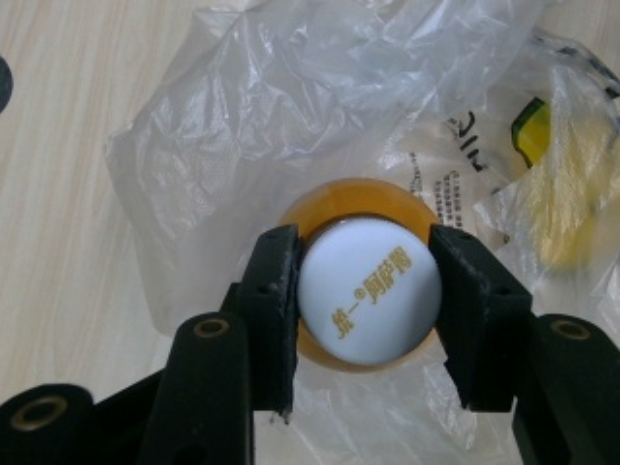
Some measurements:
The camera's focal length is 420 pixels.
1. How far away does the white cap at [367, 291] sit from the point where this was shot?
6.9 cm
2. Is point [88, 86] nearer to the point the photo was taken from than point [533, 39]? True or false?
false
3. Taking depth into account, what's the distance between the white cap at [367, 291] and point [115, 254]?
22.9 cm
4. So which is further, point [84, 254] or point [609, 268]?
point [84, 254]
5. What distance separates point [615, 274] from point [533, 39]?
12.2 cm
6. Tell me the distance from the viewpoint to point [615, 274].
20.1 cm
